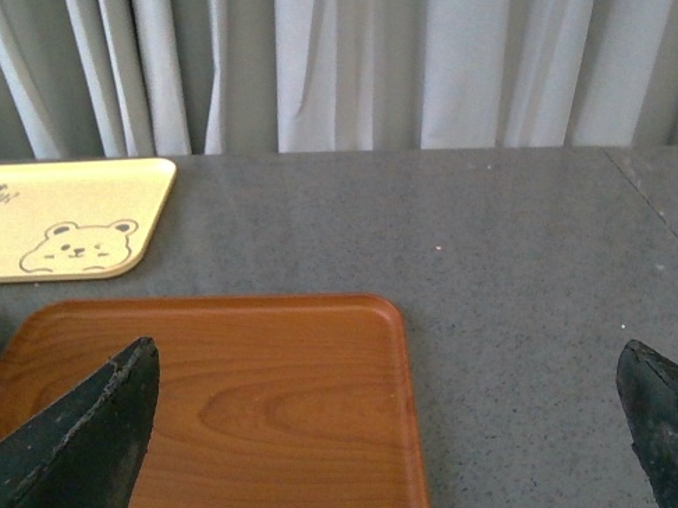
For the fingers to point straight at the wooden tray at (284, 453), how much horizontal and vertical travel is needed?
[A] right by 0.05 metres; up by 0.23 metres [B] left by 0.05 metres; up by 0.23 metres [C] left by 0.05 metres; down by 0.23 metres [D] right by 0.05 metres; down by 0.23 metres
C
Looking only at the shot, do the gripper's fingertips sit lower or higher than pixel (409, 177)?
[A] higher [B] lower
B
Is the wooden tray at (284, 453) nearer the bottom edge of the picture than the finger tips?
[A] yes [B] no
A
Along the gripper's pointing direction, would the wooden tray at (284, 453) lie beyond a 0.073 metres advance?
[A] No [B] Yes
B
